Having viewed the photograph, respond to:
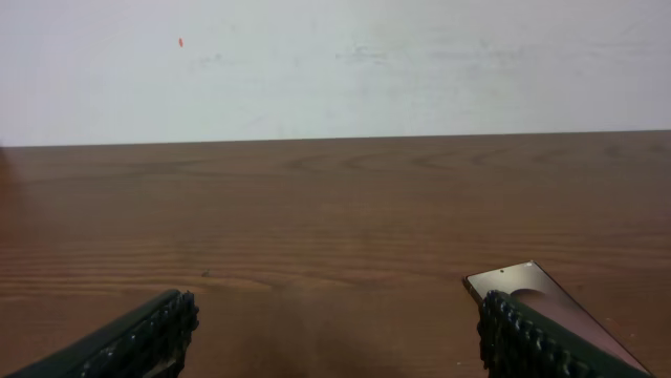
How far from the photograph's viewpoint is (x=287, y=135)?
0.618m

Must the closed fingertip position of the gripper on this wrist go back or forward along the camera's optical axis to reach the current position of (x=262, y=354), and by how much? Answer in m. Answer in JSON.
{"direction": "forward", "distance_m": 0.168}

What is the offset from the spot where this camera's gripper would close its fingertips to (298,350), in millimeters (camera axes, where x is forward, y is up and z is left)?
(170, -92, 30)

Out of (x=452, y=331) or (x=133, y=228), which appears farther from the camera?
(x=133, y=228)

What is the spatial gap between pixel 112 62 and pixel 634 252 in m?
0.760

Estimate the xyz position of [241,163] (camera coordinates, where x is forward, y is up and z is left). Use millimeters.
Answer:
(536, 42, 152)

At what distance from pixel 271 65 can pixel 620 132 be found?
0.660 meters

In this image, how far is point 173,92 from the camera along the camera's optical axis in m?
0.574

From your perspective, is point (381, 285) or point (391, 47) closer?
point (381, 285)

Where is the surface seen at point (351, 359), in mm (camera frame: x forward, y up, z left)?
(259, -129, -10)

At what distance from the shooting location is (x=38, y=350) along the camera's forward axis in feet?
0.873

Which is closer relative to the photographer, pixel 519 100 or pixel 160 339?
pixel 160 339

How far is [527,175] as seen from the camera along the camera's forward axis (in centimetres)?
50.2

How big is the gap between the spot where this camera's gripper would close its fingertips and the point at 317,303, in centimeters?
22.1

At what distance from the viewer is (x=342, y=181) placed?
19.30 inches

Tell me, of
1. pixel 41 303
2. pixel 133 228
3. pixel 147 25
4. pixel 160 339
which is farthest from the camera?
pixel 147 25

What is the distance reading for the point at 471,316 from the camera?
0.292 metres

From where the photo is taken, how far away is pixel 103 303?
0.996 ft

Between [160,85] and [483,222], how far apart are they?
542 mm

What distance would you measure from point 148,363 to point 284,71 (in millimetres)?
540

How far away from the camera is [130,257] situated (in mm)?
354

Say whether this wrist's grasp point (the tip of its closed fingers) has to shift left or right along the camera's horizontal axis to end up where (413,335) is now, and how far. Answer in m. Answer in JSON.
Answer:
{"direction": "right", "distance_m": 0.062}

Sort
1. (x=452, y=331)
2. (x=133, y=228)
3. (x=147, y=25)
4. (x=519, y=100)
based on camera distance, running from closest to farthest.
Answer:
(x=452, y=331) → (x=133, y=228) → (x=147, y=25) → (x=519, y=100)

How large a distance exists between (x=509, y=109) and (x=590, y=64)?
0.145 meters

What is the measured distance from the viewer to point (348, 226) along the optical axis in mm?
401

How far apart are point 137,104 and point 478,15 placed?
1.906 ft

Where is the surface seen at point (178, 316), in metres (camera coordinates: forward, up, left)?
(0.090, -0.034, 0.042)
